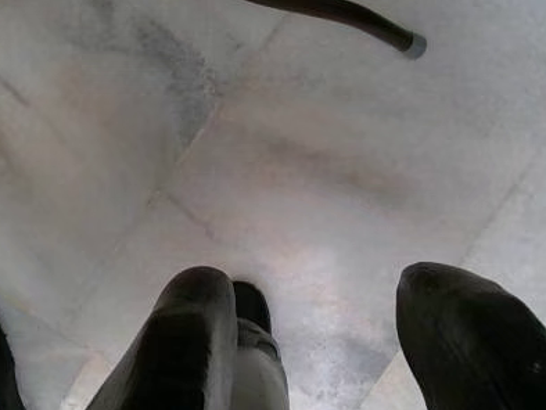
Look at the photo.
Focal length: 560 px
**Question:** Estimate depth: the point at (366, 215). (in cm) Roughly is fine. Just the number.
**Answer:** 64

**Question:** Say which is more distant from the camera: the point at (408, 351) or the point at (523, 204).
**Answer:** point at (523, 204)

**Question:** What distance is the point at (500, 71) from the camera at? (in cm) Roughly is fine. Just the number.
**Answer:** 67

**Question:** Estimate how far from the lens the point at (229, 256) is. (in cm) Roughly is fine. Just the number.
**Answer:** 63

**Question:** How far does the point at (512, 155) lie from the point of view of this shot? (in cm) Roughly is fine. Just the number.
**Answer:** 66

**Question:** Tell me the distance between the camera and the point at (316, 53). (in cm) Roughly is fine. Just the number.
**Answer:** 66

**Question:** How far from the point at (408, 351) is the point at (229, 256)? (in cm) Roughly is fine. Just the number.
**Answer:** 54

